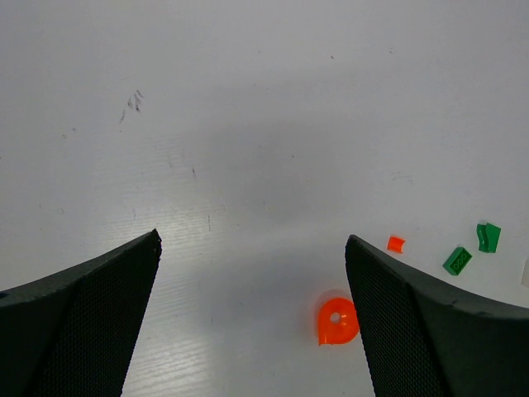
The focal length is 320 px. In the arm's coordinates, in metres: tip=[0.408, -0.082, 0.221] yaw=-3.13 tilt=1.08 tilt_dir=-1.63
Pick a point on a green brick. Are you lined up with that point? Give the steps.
Green brick: pixel (455, 265)
Spot straight below the gripper: (233, 253)
Offset right in the image ≈ 0.257 m
Offset up in the image ≈ -0.010 m
Image right, in the arm's axes = (cos(yaw), sin(yaw)) = (cos(-3.13), sin(-3.13)) = (-1.000, -0.012)
Image up, in the arm's axes = (-sin(yaw), cos(yaw)) = (0.012, -1.000)
Move = offset right × image right + offset up × image up = 0.257 × (-1.000, -0.012) + (-0.010) × (0.012, -1.000) = (-0.257, 0.007) m
Goal = tip + move = (0.408, -0.082) + (-0.257, 0.007) = (0.151, -0.075) m
Length of the move = √((-0.257)² + 0.007²) = 0.257 m
Lined up (within 0.02 m)? 0.257 ≥ 0.02, so no
